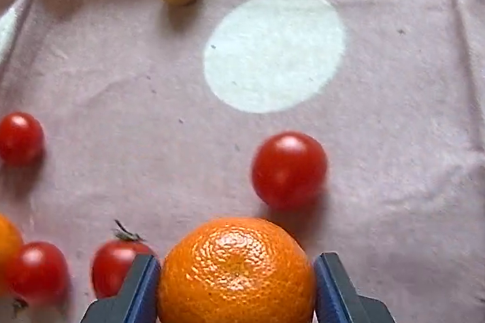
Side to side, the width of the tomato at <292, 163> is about 2.7 cm.
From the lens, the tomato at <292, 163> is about 14.3 cm away.
